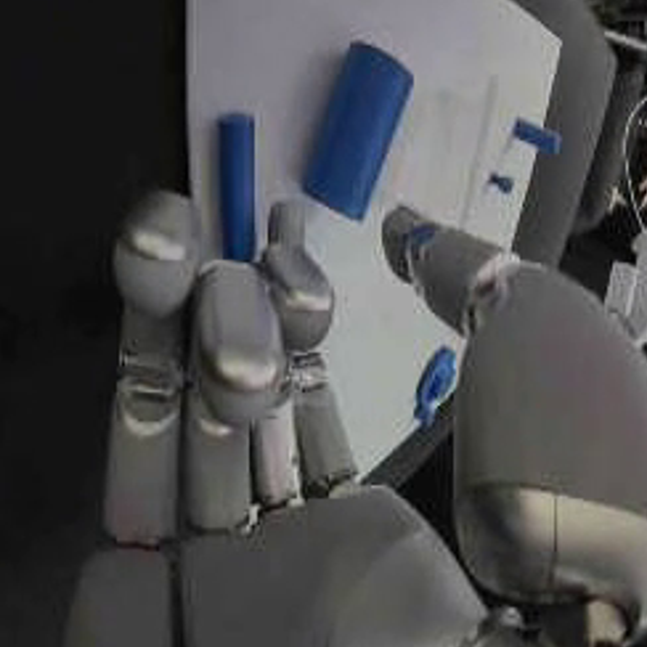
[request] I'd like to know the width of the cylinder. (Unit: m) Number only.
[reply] 0.033
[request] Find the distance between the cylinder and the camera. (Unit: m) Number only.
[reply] 0.149
